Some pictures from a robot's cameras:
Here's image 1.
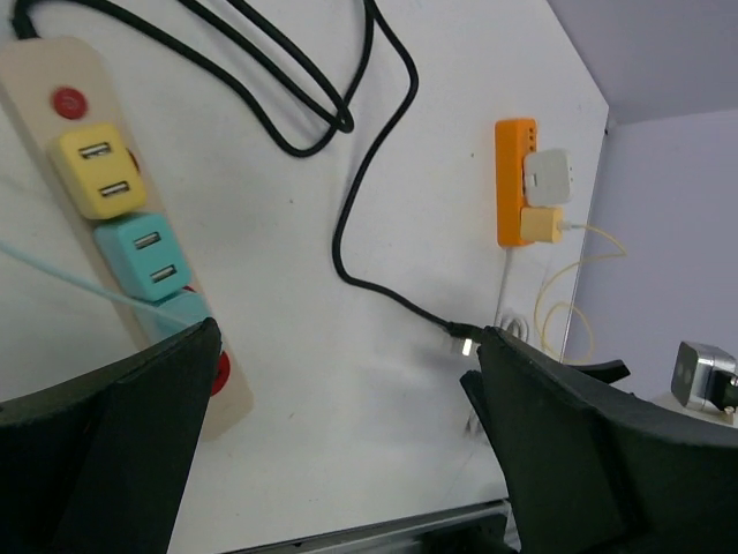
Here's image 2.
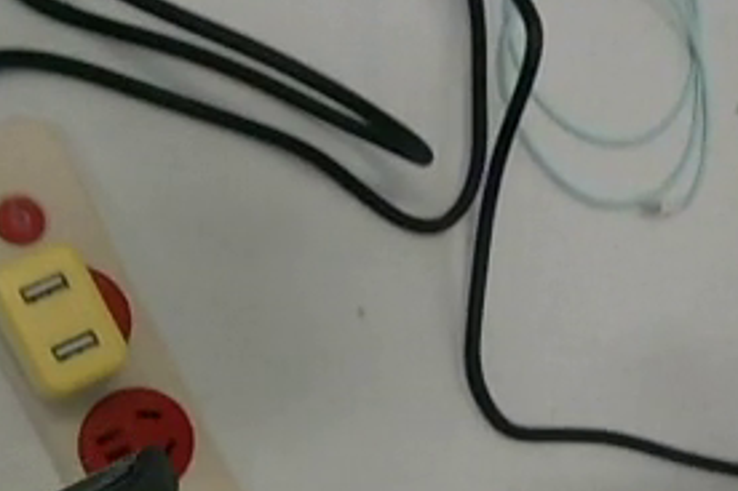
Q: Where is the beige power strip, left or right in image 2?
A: left
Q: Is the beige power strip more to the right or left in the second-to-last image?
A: left
